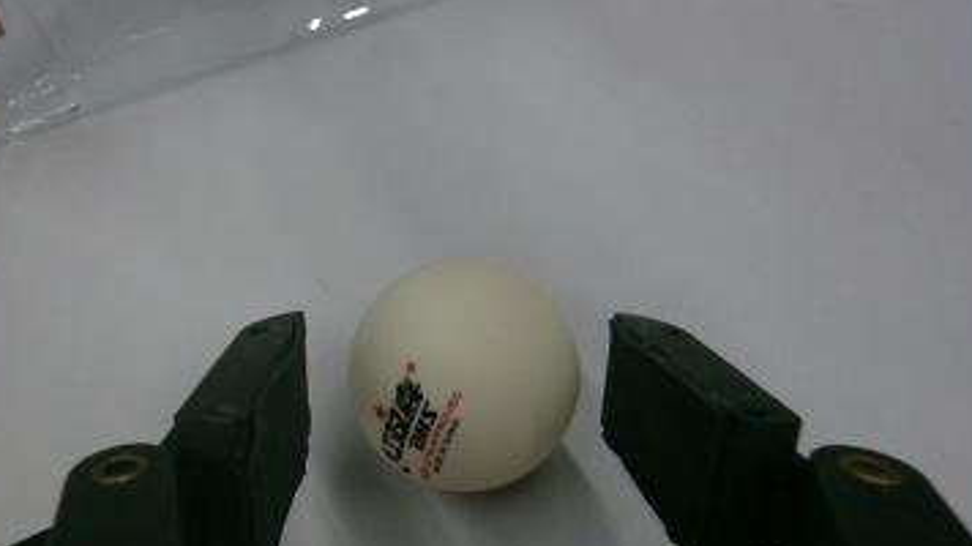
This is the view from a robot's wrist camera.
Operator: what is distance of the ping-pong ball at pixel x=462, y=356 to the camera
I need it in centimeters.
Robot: Roughly 8.7 cm.
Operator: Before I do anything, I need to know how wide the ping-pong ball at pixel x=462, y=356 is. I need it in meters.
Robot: Roughly 0.036 m.
